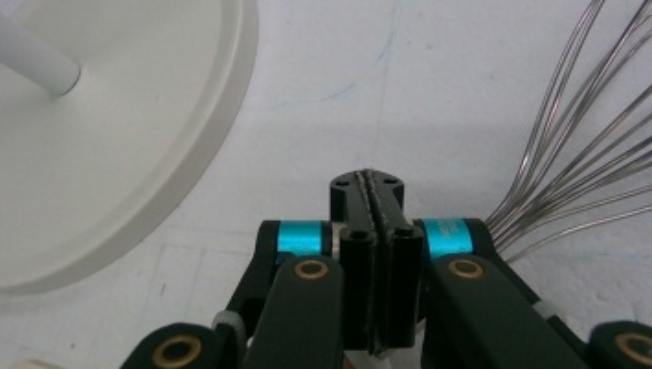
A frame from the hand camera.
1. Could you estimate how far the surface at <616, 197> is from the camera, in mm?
~101 mm
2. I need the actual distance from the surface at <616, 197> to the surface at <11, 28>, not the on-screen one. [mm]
~231 mm
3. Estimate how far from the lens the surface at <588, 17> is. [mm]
~122 mm
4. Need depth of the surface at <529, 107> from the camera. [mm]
~118 mm
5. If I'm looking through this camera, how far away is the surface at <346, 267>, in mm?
~77 mm
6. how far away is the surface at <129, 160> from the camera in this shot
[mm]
~155 mm
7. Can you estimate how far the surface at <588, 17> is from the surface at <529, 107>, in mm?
~35 mm
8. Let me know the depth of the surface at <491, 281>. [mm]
~66 mm
